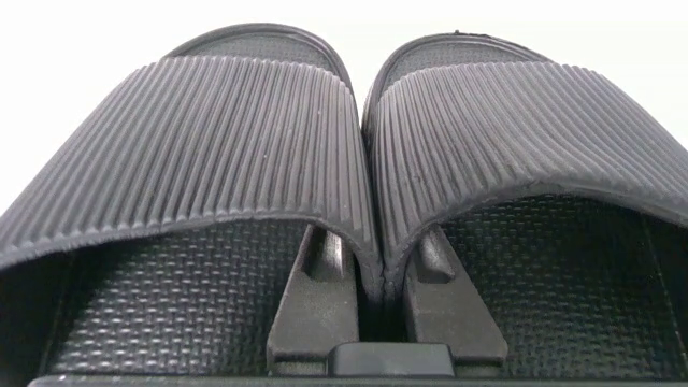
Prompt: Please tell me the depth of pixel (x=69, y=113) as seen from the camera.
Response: About 10.0 inches

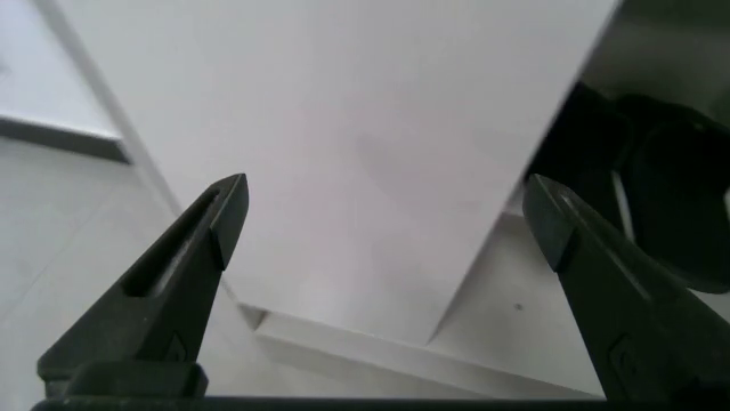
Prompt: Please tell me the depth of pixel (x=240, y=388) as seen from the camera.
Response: About 20.2 inches

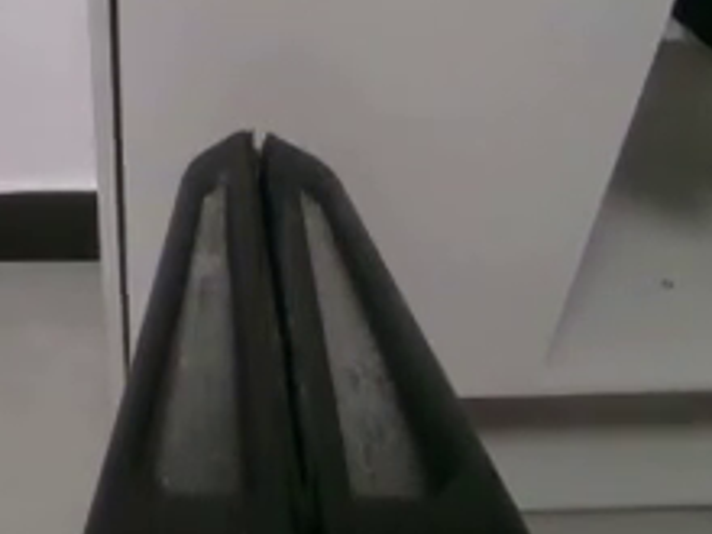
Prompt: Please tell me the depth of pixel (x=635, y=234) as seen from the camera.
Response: About 26.0 inches

